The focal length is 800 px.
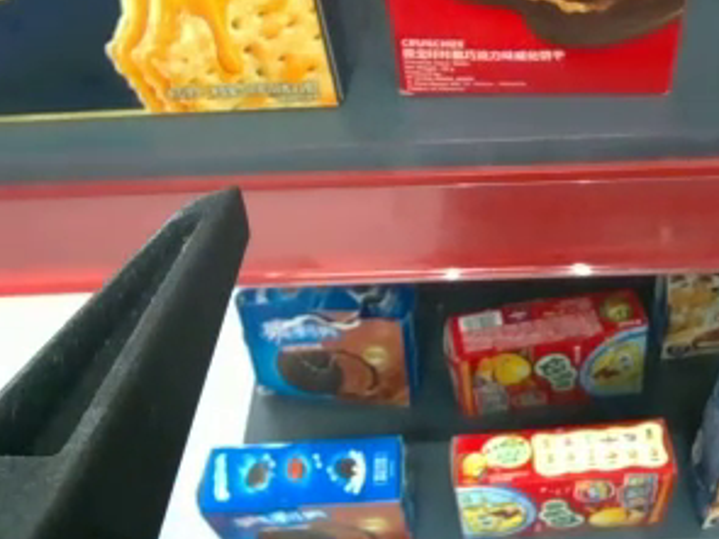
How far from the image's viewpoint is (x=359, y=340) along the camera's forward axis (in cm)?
59.3

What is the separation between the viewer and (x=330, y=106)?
0.935ft

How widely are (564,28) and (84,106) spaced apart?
0.168 m

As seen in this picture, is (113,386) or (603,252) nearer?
(113,386)

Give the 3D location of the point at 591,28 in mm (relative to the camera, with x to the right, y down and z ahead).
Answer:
(75, -79, 251)

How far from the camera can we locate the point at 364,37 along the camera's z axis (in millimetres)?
304

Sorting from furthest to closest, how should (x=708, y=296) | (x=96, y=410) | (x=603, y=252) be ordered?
(x=708, y=296) → (x=603, y=252) → (x=96, y=410)

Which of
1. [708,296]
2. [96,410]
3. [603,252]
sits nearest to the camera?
[96,410]

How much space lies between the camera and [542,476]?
50.0cm

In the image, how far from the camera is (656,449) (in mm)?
492

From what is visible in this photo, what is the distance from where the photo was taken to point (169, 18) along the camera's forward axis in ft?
0.871

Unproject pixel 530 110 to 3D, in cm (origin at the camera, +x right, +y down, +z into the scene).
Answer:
(5.9, -5.5, 26.8)

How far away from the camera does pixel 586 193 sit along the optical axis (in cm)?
25.7

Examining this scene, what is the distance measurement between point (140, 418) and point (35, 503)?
0.018 m

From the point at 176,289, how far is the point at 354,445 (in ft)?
1.444

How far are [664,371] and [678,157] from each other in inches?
14.96

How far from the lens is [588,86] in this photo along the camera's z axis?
26.7 centimetres

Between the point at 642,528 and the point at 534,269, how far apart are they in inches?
13.57

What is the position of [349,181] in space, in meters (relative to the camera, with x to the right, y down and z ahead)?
(-0.002, -0.029, 0.268)

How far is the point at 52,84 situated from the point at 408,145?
123mm

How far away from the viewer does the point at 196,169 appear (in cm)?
27.8

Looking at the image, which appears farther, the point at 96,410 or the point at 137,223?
the point at 137,223

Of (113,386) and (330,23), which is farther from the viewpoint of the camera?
(330,23)
